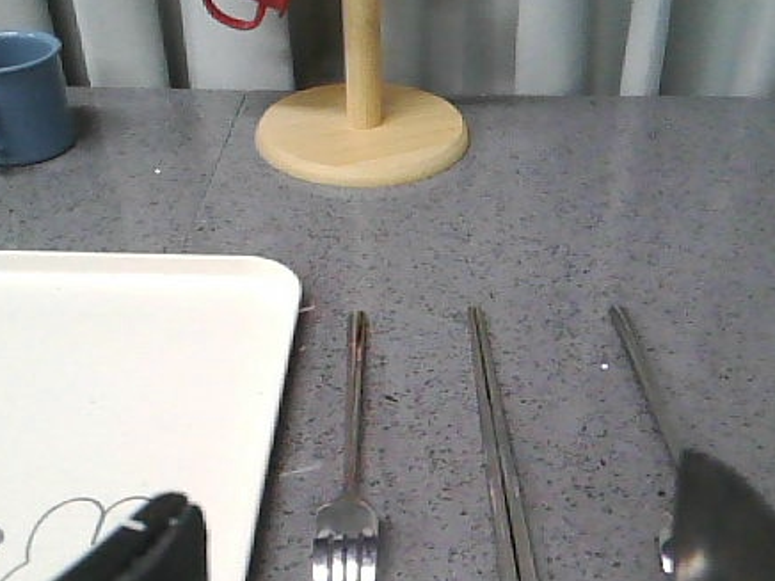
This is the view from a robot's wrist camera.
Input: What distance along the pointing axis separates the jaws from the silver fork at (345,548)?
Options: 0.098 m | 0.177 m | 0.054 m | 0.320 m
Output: 0.177 m
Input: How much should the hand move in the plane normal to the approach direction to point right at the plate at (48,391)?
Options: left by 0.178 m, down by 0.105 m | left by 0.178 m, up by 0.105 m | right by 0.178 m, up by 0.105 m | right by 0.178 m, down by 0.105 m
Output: left by 0.178 m, down by 0.105 m
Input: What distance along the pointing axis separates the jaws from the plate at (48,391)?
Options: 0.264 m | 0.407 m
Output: 0.264 m
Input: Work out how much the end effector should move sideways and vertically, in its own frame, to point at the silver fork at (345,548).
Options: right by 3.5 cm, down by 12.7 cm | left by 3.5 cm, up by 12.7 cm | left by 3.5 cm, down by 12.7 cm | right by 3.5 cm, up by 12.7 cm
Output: left by 3.5 cm, down by 12.7 cm
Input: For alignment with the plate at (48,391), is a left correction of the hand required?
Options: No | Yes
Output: Yes
